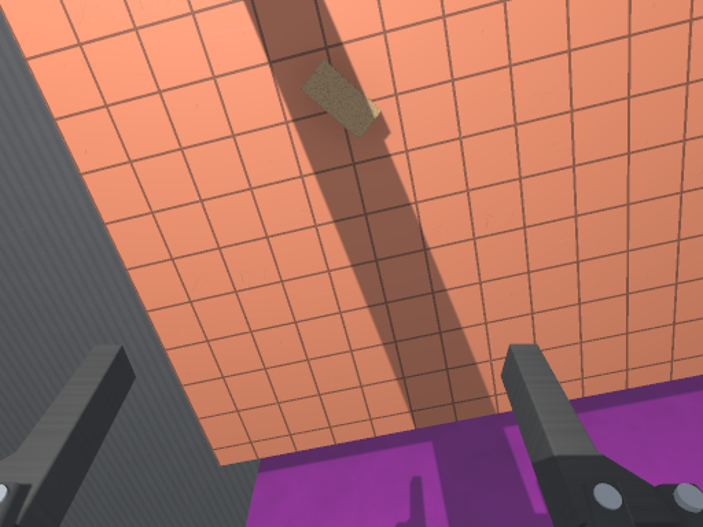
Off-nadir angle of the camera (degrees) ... 23°
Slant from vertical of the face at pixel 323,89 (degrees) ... 90°
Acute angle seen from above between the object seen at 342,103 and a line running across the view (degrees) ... 40°
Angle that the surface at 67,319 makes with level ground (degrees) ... 0°
